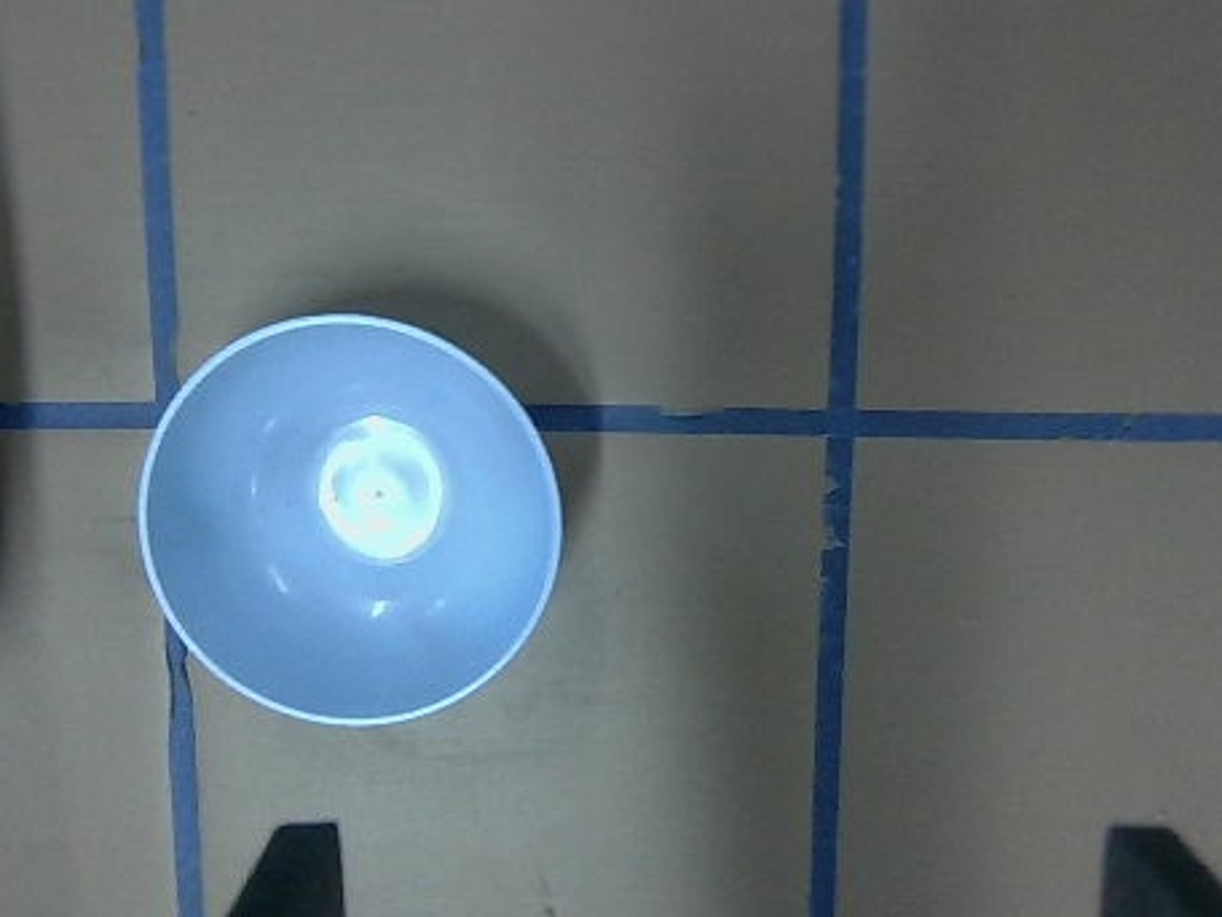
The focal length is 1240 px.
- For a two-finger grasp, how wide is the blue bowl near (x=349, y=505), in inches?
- 5.4 in
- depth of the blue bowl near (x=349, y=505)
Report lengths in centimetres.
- 45.6 cm
